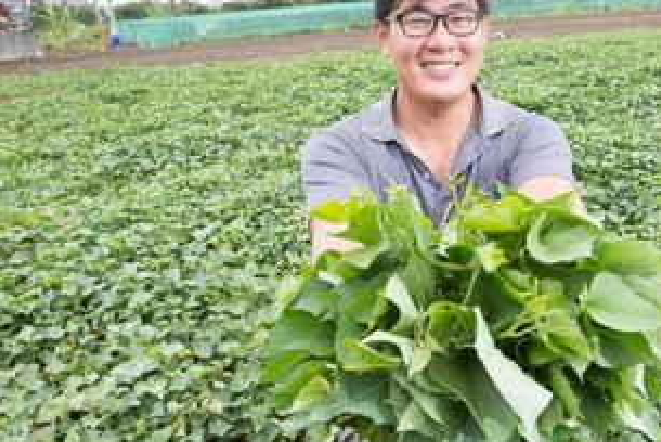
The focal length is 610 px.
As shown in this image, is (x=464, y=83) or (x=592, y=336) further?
(x=464, y=83)

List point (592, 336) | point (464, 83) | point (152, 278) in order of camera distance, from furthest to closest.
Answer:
point (152, 278) → point (464, 83) → point (592, 336)

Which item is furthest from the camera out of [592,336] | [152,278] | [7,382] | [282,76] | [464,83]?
[282,76]

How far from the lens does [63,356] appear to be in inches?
123

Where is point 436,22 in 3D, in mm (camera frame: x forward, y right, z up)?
(2081, 368, 669)

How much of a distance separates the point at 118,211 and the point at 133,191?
109 centimetres

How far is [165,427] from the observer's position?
2.24 metres

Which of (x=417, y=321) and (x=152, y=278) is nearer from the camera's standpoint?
(x=417, y=321)

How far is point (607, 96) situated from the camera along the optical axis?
7.86 metres

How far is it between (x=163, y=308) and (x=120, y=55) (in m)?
28.4

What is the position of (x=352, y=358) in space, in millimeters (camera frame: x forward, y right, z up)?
(1057, 41, -239)

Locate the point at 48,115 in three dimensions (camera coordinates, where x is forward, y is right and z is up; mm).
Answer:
(11322, -4553, 1711)

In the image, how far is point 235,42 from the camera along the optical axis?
3424cm

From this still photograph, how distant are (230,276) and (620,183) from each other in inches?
114

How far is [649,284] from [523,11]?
39.1 m

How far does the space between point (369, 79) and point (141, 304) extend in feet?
29.0

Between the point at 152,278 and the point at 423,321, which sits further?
the point at 152,278

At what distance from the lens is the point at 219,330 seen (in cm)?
286

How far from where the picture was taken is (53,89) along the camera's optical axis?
1551 centimetres

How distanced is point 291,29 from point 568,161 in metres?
36.4

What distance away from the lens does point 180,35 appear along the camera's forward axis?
36938mm

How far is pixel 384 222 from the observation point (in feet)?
3.72

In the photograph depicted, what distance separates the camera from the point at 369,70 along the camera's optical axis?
12.8m
